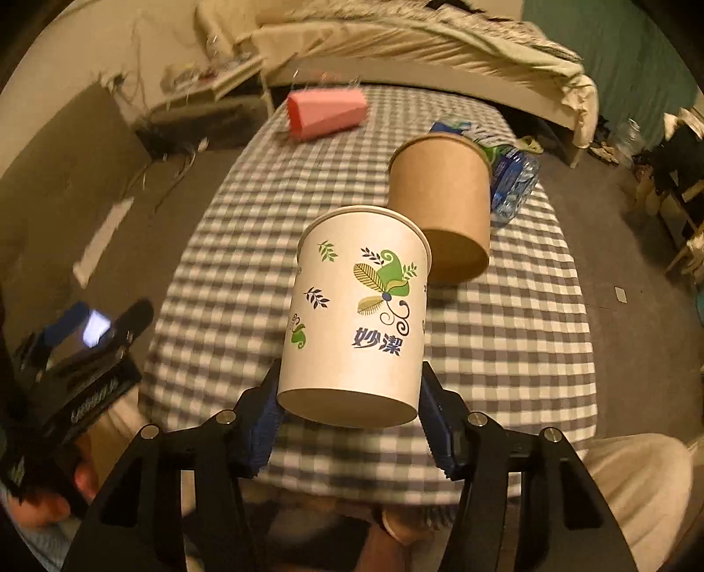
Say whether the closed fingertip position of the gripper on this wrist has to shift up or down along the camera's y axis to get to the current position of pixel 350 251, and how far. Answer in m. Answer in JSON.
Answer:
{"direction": "up", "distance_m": 0.053}

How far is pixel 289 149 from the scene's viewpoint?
0.978 feet

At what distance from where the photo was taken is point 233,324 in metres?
0.20

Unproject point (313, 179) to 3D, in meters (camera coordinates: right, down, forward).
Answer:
(-0.040, -0.123, 0.267)

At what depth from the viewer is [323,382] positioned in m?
0.08

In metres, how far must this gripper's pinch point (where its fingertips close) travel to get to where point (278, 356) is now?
0.07

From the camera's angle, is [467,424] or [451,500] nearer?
[467,424]

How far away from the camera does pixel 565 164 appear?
111.7 centimetres

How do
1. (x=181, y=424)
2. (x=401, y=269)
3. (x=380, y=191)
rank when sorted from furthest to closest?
(x=380, y=191), (x=181, y=424), (x=401, y=269)

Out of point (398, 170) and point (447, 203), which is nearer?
point (447, 203)

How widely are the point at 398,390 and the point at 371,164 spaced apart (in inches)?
10.32

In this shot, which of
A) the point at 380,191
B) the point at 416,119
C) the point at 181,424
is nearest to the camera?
the point at 181,424

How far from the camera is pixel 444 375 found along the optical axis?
0.17 metres

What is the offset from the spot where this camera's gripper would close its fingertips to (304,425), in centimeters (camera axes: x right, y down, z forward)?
(-3.2, 4.8, 3.0)

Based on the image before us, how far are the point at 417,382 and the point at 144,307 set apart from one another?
17.1 centimetres

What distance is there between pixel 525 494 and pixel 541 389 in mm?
141

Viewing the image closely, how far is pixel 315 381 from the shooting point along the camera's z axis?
78 mm

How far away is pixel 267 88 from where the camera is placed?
3.529 ft

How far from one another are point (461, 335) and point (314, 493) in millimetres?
150

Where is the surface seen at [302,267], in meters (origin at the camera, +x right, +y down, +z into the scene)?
(-0.020, -0.011, 0.107)

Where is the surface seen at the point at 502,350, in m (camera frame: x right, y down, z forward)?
(0.111, 0.041, 0.176)

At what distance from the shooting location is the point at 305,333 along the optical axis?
0.291ft

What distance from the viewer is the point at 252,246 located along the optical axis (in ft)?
0.75

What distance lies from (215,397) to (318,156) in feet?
0.89

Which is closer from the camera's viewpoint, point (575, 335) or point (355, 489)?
point (355, 489)

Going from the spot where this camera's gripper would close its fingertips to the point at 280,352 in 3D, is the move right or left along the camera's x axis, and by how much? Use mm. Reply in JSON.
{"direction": "left", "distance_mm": 51}
